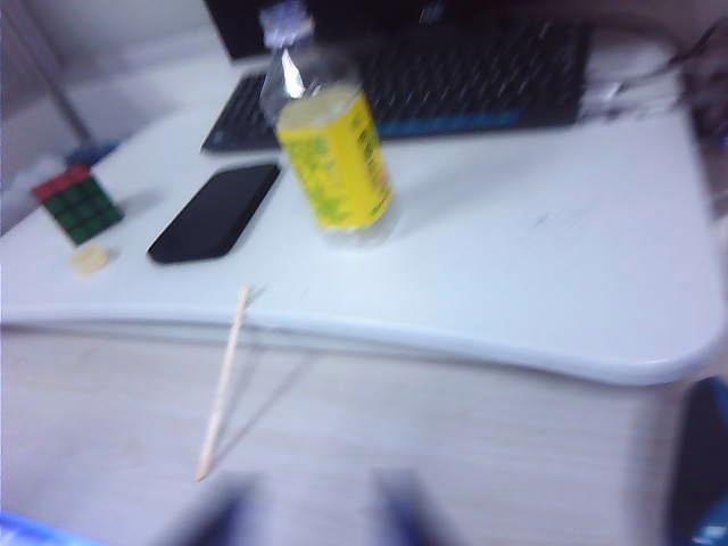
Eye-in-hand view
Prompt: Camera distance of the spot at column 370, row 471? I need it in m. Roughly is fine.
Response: About 0.31 m.

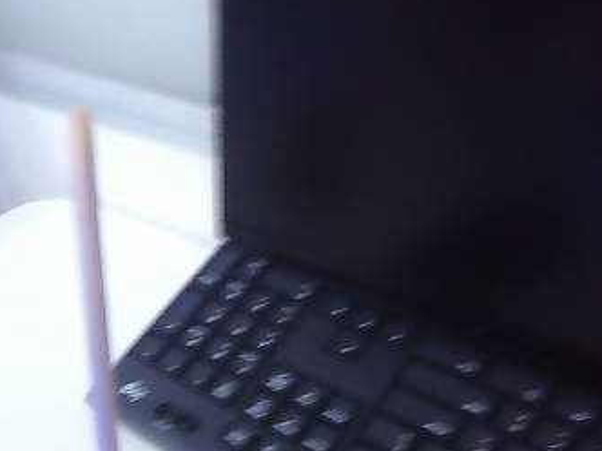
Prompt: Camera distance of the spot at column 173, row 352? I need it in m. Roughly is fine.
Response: About 0.47 m.

